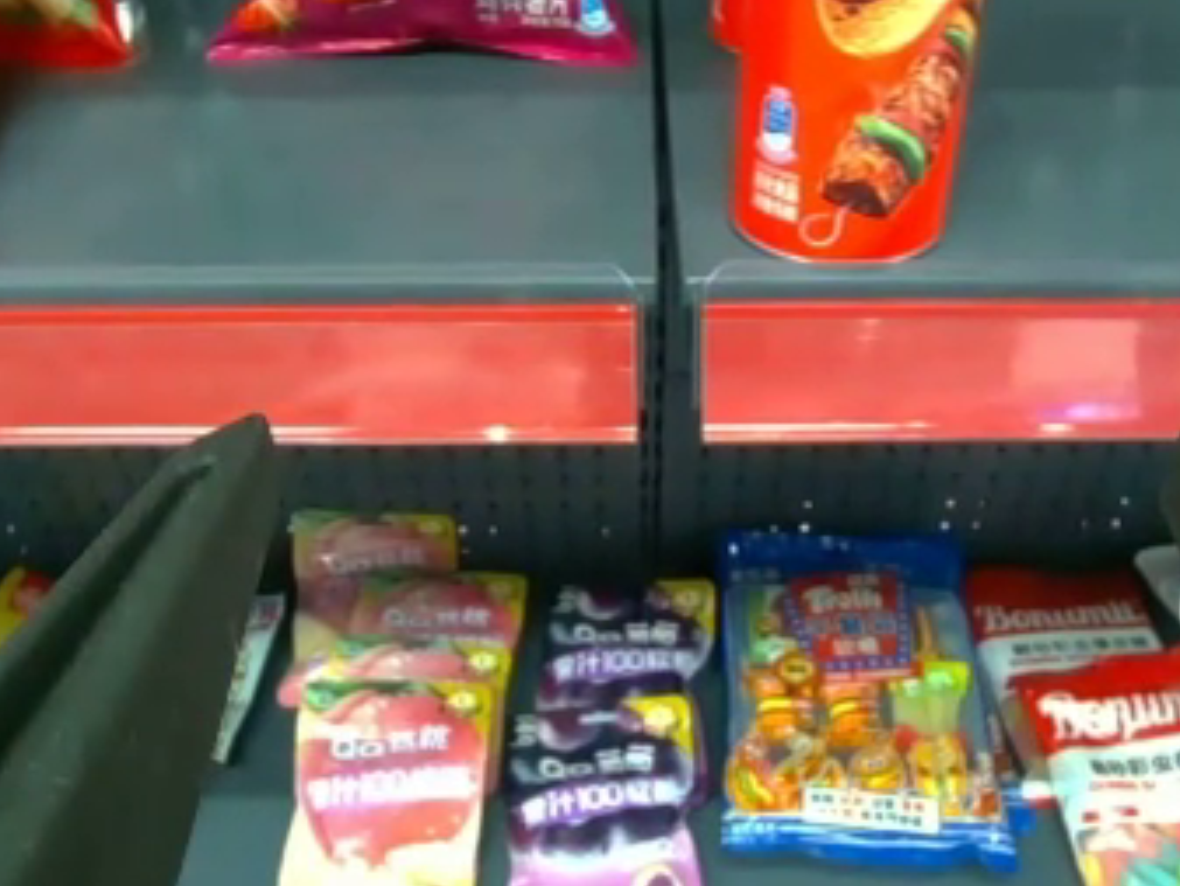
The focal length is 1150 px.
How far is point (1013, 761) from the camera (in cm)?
68.0
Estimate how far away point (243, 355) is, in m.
0.33
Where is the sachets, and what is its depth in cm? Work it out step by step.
Position in the image: (575, 758)
Opposite edges: (508, 768), (701, 772)
Apparent size = sqrt((701 - 508)^2 + (772 - 768)^2) = 193 px
Actual size ≈ 11.4 cm
Depth = focal length * actual size / apparent size = 1150 * 11.4 / 193 = 67.9 cm
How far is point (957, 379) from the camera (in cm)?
32.6
